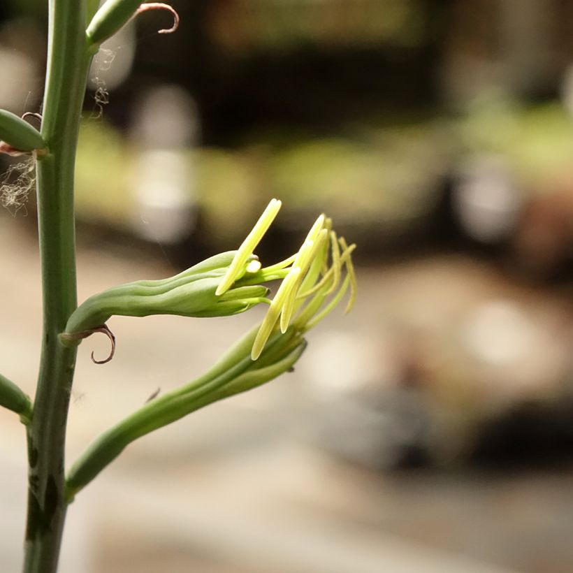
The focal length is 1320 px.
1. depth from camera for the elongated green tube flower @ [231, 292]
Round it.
5 inches
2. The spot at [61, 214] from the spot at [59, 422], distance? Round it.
1 inch
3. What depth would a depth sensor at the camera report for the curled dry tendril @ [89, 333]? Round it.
5 inches
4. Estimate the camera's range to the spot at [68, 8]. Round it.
5 inches
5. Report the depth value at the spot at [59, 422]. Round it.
5 inches
